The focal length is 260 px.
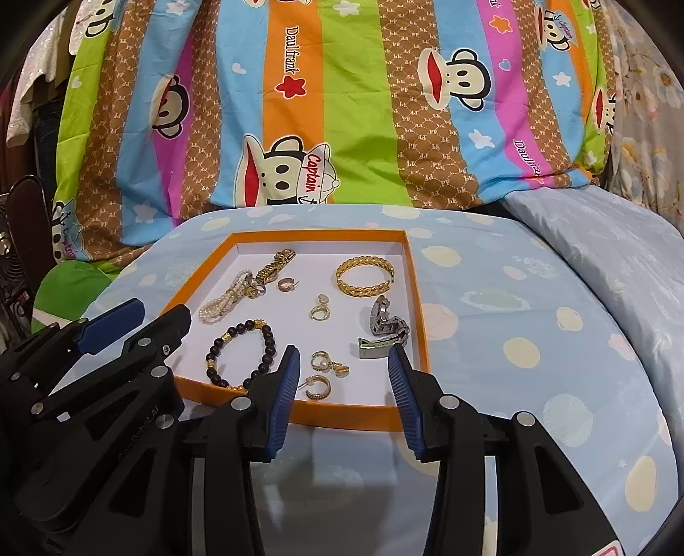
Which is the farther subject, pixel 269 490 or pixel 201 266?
pixel 201 266

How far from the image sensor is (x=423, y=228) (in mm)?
361

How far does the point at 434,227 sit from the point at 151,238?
0.615 meters

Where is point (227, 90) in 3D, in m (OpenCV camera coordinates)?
(-0.255, -0.435, 0.420)

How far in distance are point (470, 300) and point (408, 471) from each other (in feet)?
0.546

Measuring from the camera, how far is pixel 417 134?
467 millimetres

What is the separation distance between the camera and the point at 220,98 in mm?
447

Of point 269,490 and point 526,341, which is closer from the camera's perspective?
point 269,490

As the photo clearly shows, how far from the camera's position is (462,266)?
0.278m

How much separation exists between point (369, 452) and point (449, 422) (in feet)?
0.276

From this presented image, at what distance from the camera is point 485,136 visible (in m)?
0.475

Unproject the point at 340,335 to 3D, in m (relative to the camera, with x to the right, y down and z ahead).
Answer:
(-0.003, 0.037, 0.205)

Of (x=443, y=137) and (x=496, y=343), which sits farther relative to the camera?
(x=443, y=137)

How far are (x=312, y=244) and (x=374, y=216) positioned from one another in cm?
13.9

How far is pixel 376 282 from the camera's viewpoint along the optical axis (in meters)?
0.260

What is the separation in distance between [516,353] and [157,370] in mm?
229

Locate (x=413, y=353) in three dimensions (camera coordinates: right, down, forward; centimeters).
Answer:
(5.1, 4.7, 18.4)

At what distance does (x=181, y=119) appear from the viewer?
49.7cm

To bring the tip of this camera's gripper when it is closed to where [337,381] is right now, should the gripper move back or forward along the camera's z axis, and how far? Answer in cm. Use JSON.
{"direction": "forward", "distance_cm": 4.1}

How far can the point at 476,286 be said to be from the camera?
0.813 ft

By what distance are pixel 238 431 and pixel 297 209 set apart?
41.1 cm

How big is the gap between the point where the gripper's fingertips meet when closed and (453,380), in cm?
8.6

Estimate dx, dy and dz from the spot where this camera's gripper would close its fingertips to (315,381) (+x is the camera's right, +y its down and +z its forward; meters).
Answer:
(-0.020, 0.027, 0.042)

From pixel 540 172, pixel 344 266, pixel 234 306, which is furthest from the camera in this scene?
pixel 540 172

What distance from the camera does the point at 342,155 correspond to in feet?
1.608

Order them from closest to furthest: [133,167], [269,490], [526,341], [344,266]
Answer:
[269,490], [526,341], [344,266], [133,167]

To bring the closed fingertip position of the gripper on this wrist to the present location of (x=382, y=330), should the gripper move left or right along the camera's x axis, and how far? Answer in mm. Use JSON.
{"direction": "right", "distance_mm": 28}
